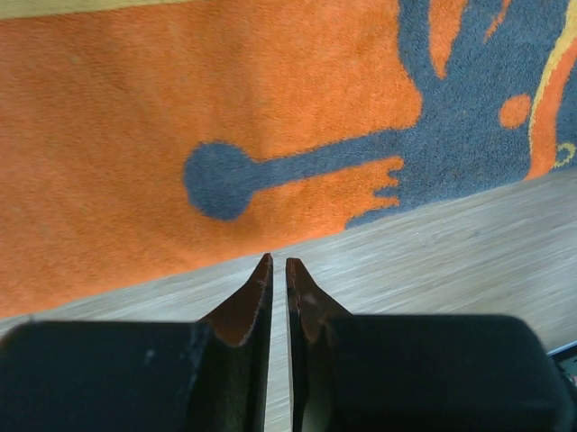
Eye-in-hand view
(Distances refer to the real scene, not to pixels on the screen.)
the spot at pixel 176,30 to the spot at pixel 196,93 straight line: 2.2 centimetres
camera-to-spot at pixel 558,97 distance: 18.5 centimetres
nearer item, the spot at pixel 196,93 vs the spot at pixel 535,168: the spot at pixel 196,93
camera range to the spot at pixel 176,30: 12.0 centimetres
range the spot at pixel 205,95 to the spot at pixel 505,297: 30.3 centimetres
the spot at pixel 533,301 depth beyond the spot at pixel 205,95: 19.4 centimetres
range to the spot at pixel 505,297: 30.7 centimetres
